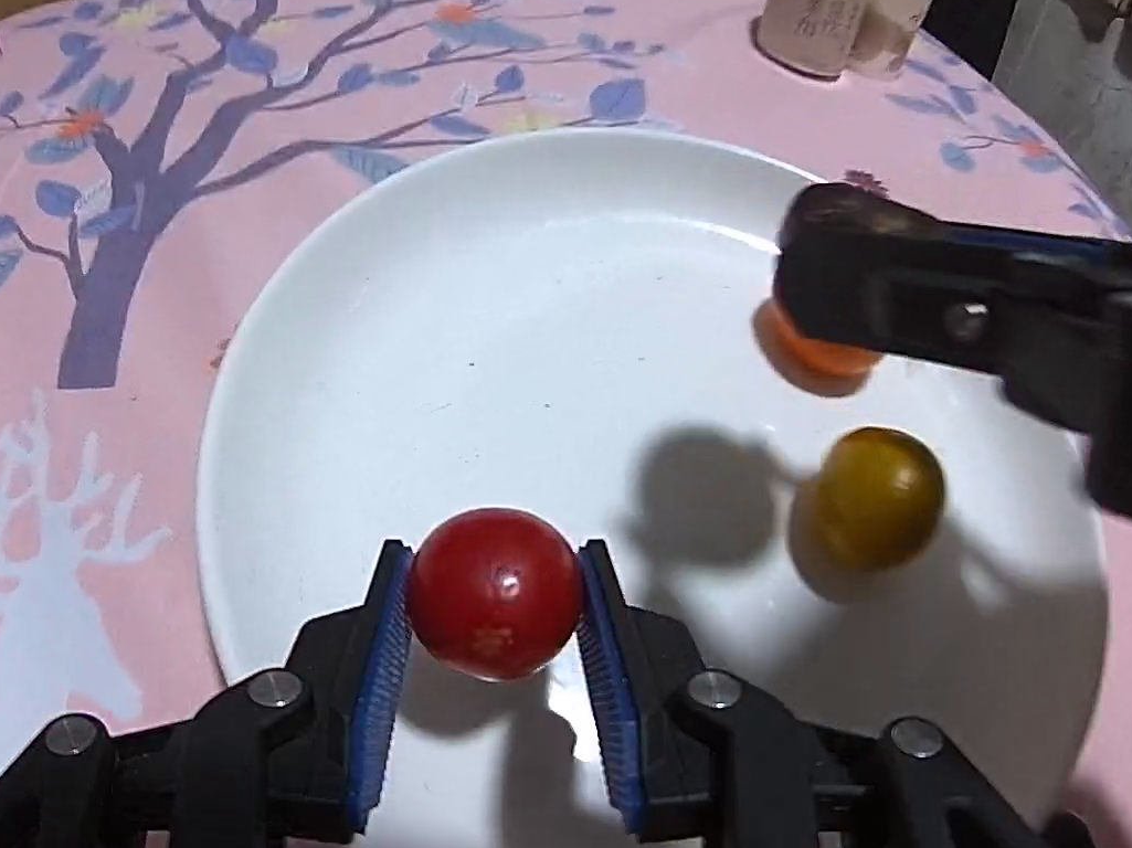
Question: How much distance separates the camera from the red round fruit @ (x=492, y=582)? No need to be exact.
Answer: The estimated depth of the red round fruit @ (x=492, y=582) from the camera is 10 centimetres.

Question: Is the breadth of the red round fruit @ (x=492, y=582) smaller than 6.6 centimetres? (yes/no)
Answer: Yes

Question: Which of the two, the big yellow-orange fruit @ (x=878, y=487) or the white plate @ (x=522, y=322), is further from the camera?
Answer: Of the big yellow-orange fruit @ (x=878, y=487) and the white plate @ (x=522, y=322), the camera is farther from the white plate.

